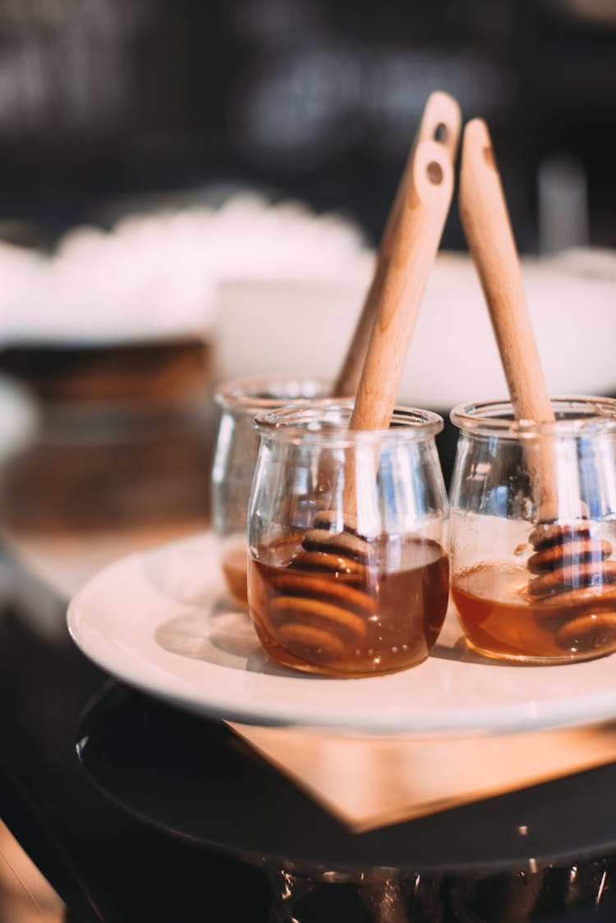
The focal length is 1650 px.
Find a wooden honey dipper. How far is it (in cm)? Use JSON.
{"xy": [376, 397], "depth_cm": 49.2}
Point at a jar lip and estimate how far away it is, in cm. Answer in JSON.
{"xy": [338, 433], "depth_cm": 48.1}
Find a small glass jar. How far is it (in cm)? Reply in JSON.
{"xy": [347, 541], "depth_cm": 47.8}
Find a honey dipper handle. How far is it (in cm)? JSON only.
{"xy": [505, 299], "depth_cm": 50.3}
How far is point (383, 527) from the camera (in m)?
0.482
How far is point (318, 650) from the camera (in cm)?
48.2
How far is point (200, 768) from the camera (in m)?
0.474
